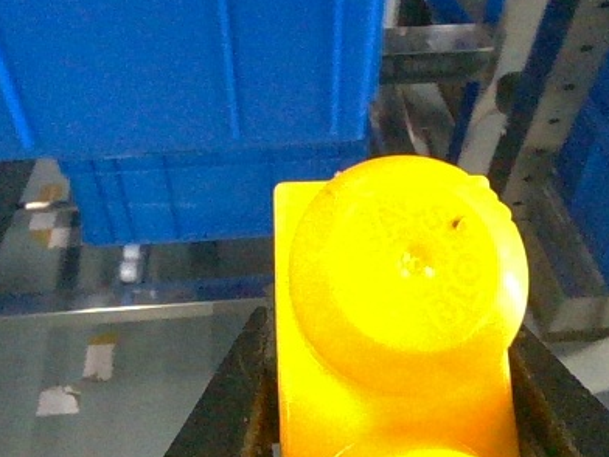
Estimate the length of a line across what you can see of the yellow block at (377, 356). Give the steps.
Real size ≈ 2.8 cm
Endpoints: (276, 361), (508, 351)
Apparent size = √((508 − 276)² + (361 − 351)²) = 232 px
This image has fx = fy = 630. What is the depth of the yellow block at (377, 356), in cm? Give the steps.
Distance from the camera = focal length × real size ÷ apparent size = 630 × 2.8 ÷ 232 = 7.6 cm
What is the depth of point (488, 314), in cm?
7.2
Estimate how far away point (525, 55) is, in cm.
59.6
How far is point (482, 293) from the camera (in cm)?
7.2
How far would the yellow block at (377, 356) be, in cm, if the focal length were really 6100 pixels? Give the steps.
Distance from the camera = focal length × real size ÷ apparent size = 6100 × 2.8 ÷ 232 = 73.6 cm
